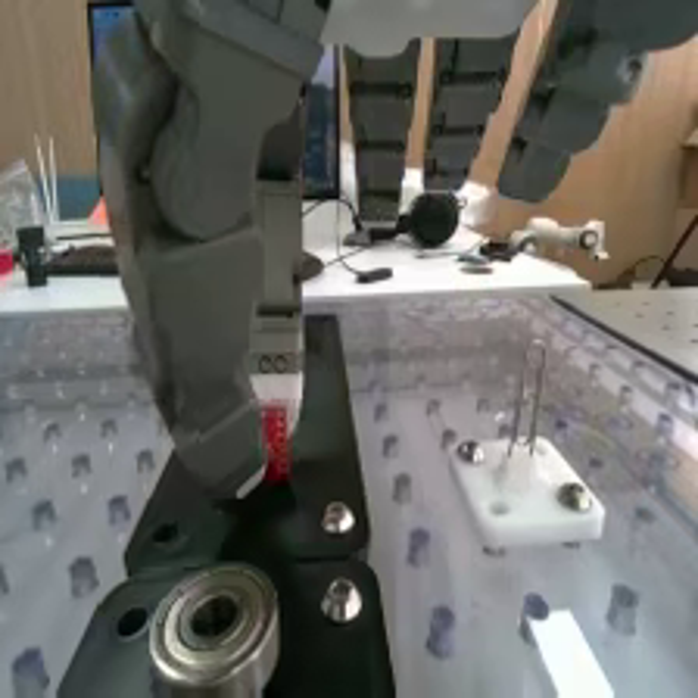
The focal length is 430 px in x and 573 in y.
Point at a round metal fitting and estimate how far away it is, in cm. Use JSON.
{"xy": [207, 637], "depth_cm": 7.6}
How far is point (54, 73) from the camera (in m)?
2.40
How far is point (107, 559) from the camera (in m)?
0.13
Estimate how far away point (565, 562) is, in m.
0.12
